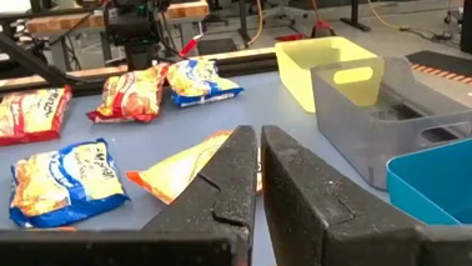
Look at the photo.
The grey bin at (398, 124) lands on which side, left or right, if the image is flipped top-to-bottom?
Right
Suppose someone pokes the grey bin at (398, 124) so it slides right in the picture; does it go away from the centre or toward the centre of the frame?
Away from the centre
